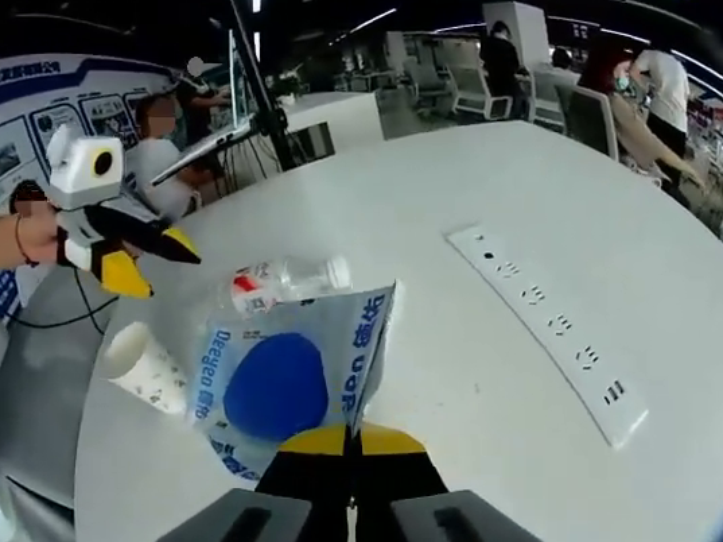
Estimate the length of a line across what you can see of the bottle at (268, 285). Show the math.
Actual size ~ 13.4 cm
Opposite edges: (217, 300), (346, 263)
Apparent size = sqrt((346 - 217)**2 + (300 - 263)**2) = 134 px
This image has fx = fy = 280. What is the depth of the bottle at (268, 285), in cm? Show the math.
Depth = focal length * actual size / apparent size = 280 * 13.4 / 134 = 28.0 cm
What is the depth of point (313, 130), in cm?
177.6
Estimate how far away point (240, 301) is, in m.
0.261
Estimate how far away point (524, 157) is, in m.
0.465
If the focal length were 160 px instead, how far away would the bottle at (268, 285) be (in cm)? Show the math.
Depth = focal length * actual size / apparent size = 160 * 13.4 / 134 = 16.0 cm
